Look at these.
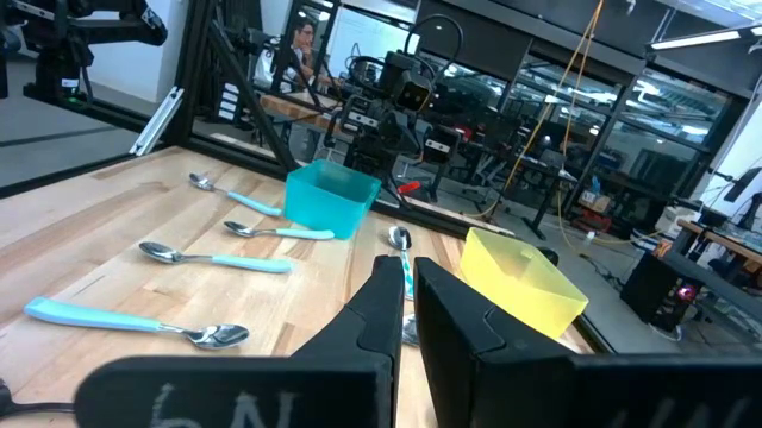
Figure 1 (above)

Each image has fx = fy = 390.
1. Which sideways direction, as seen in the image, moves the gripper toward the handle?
left
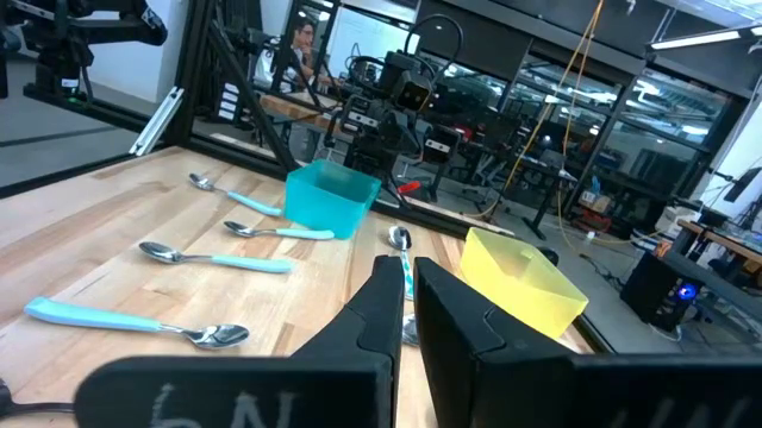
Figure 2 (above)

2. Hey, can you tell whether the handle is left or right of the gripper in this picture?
left
